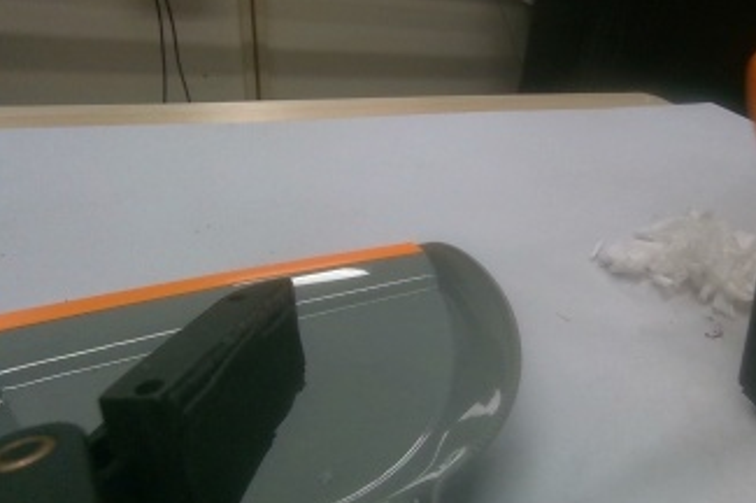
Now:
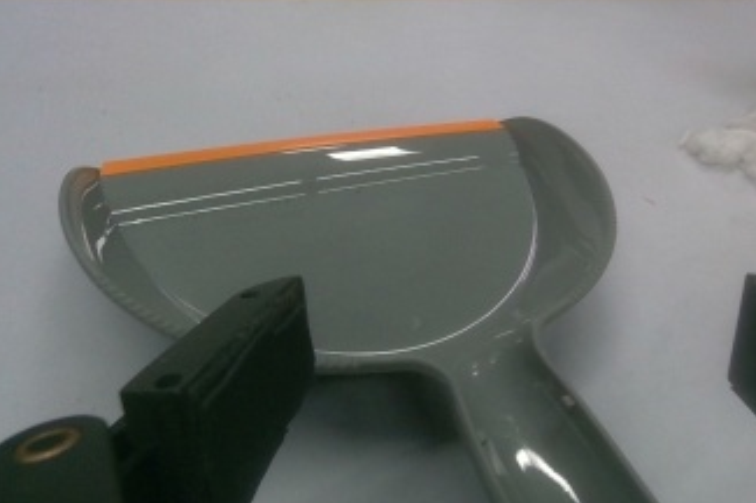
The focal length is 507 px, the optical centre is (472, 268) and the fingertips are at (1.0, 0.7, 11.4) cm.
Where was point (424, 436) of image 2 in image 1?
out of view
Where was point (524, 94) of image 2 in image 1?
[442, 213]
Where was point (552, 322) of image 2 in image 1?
[456, 476]
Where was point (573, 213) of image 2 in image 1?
[492, 334]
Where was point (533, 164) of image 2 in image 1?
[453, 287]
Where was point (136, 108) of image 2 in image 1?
[40, 248]
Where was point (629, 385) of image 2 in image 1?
out of view
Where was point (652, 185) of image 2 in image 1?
[565, 301]
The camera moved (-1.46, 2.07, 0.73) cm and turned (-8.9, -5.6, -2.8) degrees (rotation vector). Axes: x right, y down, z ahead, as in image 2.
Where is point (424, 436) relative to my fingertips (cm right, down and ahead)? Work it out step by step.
Same point in image 1: out of view, so can't triangulate
Depth by eye ~ 14.2 cm
Right of the camera = (x - centre x) * depth / focal length = (424 - 472) * 14.2 / 507 = -1.3 cm
Down from the camera = (y - centre y) * depth / focal length = (436 - 268) * 14.2 / 507 = 4.7 cm
From the fingertips = (right, down, depth) - fingertips = (-1.3, 4.7, 14.2) - (1.0, 0.7, 11.4) = (-2.3, 4.0, 2.8) cm
If I closed now, would that point be between the fingertips? no
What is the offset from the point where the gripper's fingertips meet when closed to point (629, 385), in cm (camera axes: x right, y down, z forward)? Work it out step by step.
Same point in image 1: out of view, so can't triangulate
Depth by eye ~ 16.4 cm
Right of the camera = (x - centre x) * depth / focal length = (629 - 472) * 16.4 / 507 = 5.1 cm
Down from the camera = (y - centre y) * depth / focal length = (385 - 268) * 16.4 / 507 = 3.8 cm
From the fingertips = (right, down, depth) - fingertips = (5.1, 3.8, 16.4) - (1.0, 0.7, 11.4) = (4.1, 3.1, 5.0) cm
If I closed now, would that point be between the fingertips? no
